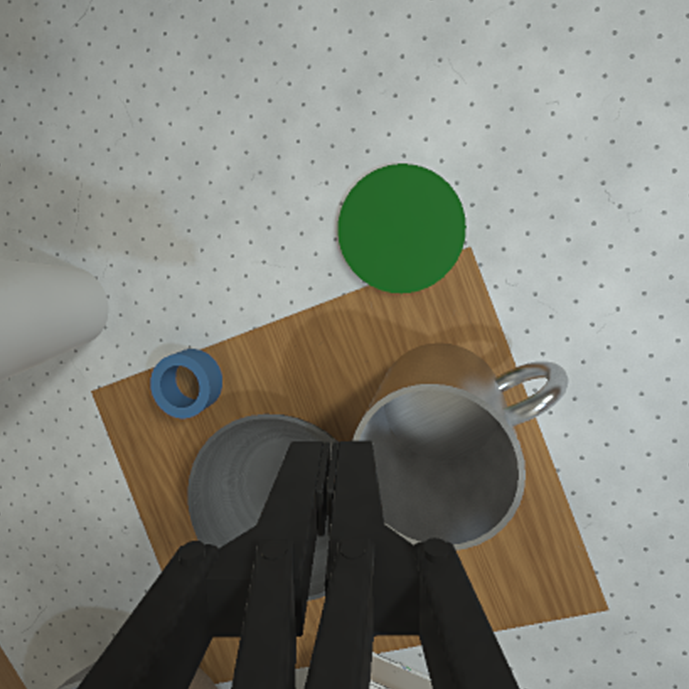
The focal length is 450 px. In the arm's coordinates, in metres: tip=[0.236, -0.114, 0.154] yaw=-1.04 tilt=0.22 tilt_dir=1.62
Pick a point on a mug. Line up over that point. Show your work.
Mug: at (452, 442)
Going straight down, the gripper lands at: (405, 332)
Error right in the image ≈ 0.032 m
Error up in the image ≈ -0.074 m
Image right, in the arm's axes = (cos(yaw), sin(yaw)) = (cos(-1.04), sin(-1.04)) = (0.506, -0.862)
Image up, in the arm's axes = (-sin(yaw), cos(yaw)) = (0.862, 0.506)
Move = error right × image right + error up × image up = 0.032 × (0.506, -0.862) + (-0.074) × (0.862, 0.506) = (-0.048, -0.065) m
New position = tip + move = (0.236, -0.114) + (-0.048, -0.065) = (0.188, -0.179) m
Distance to move = √((-0.048)² + (-0.065)²) = 0.081 m
Lined up already (within 0.02 m)? 0.081 ≥ 0.02, so no
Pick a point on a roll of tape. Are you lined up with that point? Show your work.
Roll of tape: at (172, 391)
Going straight down, the gripper lands at: (405, 332)
Error right in the image ≈ -0.178 m
Error up in the image ≈ -0.046 m
Image right, in the arm's axes = (cos(yaw), sin(yaw)) = (cos(-1.04), sin(-1.04)) = (0.506, -0.862)
Image up, in the arm's axes = (-sin(yaw), cos(yaw)) = (0.862, 0.506)
Move = error right × image right + error up × image up = -0.178 × (0.506, -0.862) + (-0.046) × (0.862, 0.506) = (-0.130, 0.130) m
New position = tip + move = (0.236, -0.114) + (-0.130, 0.130) = (0.106, 0.016) m
Distance to move = √((-0.130)² + 0.130²) = 0.184 m
Lined up (within 0.02 m)? 0.184 ≥ 0.02, so no
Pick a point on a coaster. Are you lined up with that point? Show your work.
Coaster: at (401, 228)
Going straight down, the gripper lands at: (405, 332)
Error right in the image ≈ -0.001 m
Error up in the image ≈ 0.073 m
Image right, in the arm's axes = (cos(yaw), sin(yaw)) = (cos(-1.04), sin(-1.04)) = (0.506, -0.862)
Image up, in the arm's axes = (-sin(yaw), cos(yaw)) = (0.862, 0.506)
Move = error right × image right + error up × image up = -0.001 × (0.506, -0.862) + 0.073 × (0.862, 0.506) = (0.062, 0.038) m
New position = tip + move = (0.236, -0.114) + (0.062, 0.038) = (0.298, -0.076) m
Distance to move = √(0.062² + 0.038²) = 0.073 m
Lined up (within 0.02 m)? 0.073 ≥ 0.02, so no
